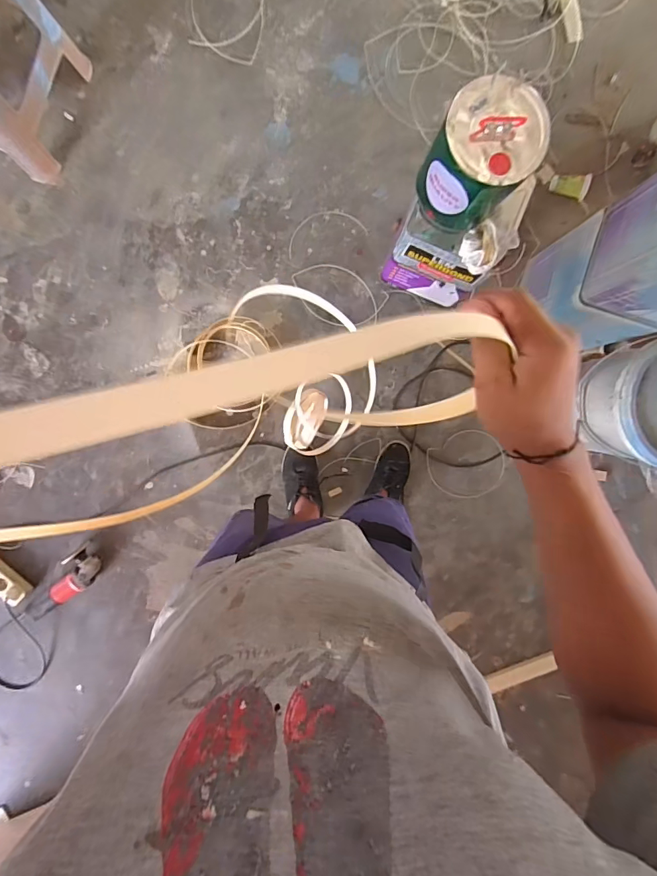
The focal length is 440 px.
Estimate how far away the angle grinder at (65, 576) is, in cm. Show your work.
Endpoints: (19, 613), (97, 553)
True size ≈ 28.2 cm
Size in the image = √((97 − 19)² + (613 − 553)²) = 98 px
Depth = focal length × true size / size in the image = 440 × 28.2 / 98 = 126.6 cm
